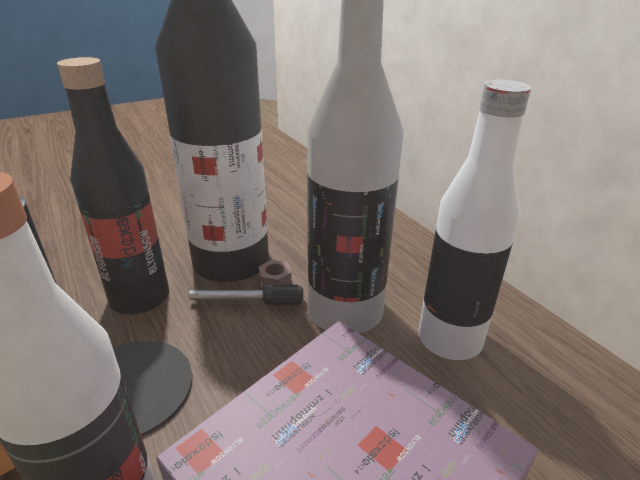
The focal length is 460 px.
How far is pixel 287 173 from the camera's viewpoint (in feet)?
2.409

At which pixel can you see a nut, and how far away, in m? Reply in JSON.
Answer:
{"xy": [273, 270], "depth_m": 0.504}

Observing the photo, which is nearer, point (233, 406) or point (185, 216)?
point (233, 406)

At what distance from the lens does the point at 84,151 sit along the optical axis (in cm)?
37.3

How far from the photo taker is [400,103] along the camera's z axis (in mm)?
820

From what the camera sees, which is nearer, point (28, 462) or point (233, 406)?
point (28, 462)

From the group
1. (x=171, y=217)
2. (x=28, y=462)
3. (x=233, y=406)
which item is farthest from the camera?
(x=171, y=217)

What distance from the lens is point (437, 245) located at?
0.372 m

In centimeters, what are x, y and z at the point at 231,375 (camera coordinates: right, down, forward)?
(-7.5, 11.5, 39.2)

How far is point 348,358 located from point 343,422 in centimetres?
5.6

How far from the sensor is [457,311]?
0.380m

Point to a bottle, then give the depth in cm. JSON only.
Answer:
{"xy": [475, 229], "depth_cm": 33.8}

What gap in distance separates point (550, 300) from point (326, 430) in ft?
1.590

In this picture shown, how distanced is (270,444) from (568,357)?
0.284m

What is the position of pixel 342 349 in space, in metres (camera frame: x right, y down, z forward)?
(0.017, 0.085, 0.356)

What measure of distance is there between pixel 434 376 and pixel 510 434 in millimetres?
101

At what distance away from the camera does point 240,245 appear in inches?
18.85

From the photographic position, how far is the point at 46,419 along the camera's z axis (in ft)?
0.674

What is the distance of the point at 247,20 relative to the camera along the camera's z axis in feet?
10.465
